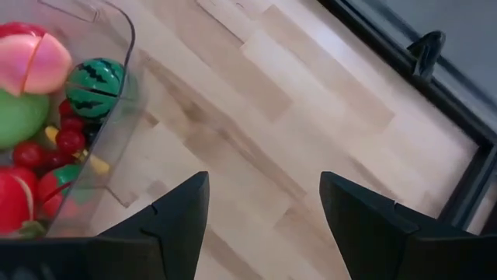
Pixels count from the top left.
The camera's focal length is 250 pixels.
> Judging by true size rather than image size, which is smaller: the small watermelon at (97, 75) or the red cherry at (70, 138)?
red cherry
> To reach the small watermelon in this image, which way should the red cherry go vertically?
up
